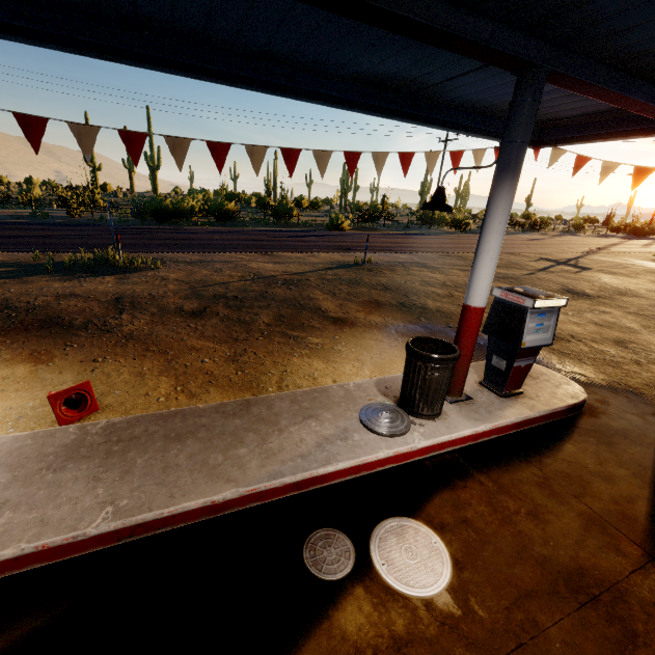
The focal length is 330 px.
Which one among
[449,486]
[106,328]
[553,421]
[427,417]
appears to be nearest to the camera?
[449,486]

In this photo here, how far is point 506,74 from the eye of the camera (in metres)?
4.09

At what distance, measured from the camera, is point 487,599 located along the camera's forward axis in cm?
251

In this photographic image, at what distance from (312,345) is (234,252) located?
8403 millimetres

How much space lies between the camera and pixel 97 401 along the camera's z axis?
13.9ft

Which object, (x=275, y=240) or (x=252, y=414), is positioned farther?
(x=275, y=240)

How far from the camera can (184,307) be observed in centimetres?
739

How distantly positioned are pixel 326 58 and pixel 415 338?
3.66 m

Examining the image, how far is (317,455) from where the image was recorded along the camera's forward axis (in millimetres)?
3476

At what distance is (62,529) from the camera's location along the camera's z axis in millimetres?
2518

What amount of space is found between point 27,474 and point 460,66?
6251 mm

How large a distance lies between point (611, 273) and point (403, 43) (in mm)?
17478

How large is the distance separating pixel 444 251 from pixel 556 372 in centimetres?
1209

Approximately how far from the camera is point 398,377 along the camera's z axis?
519cm

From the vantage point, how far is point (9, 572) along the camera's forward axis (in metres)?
2.38

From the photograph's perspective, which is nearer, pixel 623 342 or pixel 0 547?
pixel 0 547

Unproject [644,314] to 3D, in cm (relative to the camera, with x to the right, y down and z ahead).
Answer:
(959, -41, 1012)

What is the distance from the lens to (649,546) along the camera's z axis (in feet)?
9.97

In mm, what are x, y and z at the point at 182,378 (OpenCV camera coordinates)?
(-2162, 756, 4928)

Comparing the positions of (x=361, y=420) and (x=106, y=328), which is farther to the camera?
(x=106, y=328)

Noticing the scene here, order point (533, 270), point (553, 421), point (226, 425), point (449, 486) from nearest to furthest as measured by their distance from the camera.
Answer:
1. point (449, 486)
2. point (226, 425)
3. point (553, 421)
4. point (533, 270)

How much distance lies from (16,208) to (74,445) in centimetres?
2963

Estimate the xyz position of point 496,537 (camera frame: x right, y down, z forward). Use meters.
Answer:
(1.52, 1.88, 2.99)
